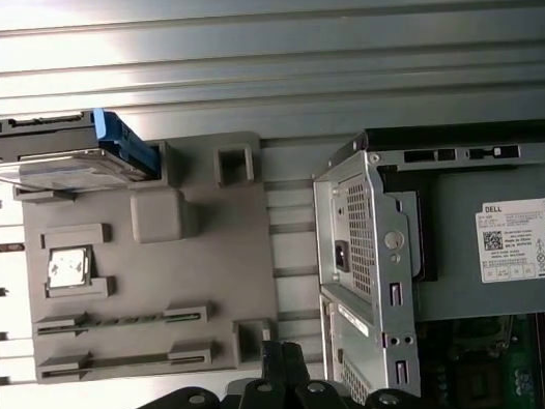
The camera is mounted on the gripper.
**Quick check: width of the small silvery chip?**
about 3.5 cm

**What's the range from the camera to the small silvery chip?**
about 35.7 cm

